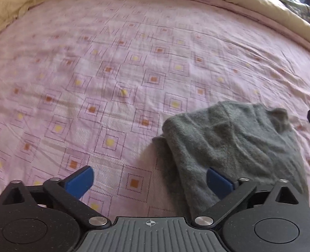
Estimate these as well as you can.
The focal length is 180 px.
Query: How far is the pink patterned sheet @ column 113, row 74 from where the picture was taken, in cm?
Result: 28.9 centimeters
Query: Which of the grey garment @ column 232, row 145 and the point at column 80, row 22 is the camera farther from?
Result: the point at column 80, row 22
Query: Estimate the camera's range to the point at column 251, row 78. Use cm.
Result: 33.4 centimeters
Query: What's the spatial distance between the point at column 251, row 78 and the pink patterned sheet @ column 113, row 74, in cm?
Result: 27.9 centimeters
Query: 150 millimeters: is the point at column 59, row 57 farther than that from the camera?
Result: yes
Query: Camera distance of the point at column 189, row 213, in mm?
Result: 188 millimeters
